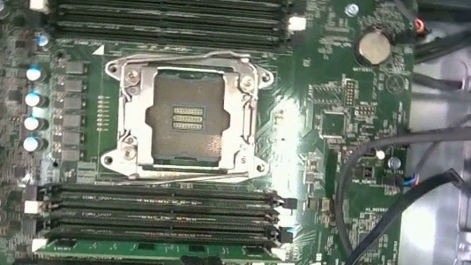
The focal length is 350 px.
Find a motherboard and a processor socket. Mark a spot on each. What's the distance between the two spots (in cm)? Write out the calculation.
Motherboard: pixel (329, 113), depth: about 21.9 cm
Processor socket: pixel (184, 117), depth: about 21.2 cm
Difference across the image: about 9.2 cm
Depth difference = 21.9 - 21.2 = 0.7 cm
Distance = sqrt(difference across the image^2 + depth difference^2) = sqrt(9.2^2 + 0.7^2) = 9.2 cm
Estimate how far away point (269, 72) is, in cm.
21.5
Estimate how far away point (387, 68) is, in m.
0.22
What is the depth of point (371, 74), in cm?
22.0
